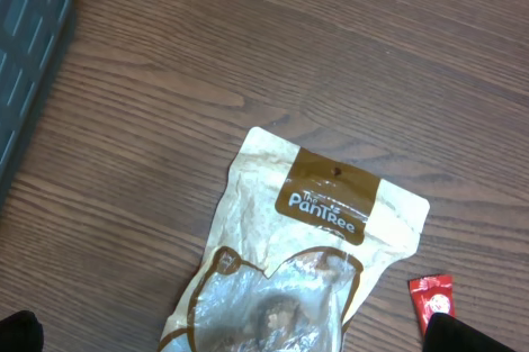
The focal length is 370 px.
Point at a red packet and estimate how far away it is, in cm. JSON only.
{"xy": [431, 288], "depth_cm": 29.3}
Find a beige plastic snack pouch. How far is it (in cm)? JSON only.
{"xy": [315, 224], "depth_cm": 26.8}
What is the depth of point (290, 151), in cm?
29.8
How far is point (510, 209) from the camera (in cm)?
30.6
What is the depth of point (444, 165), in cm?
30.7
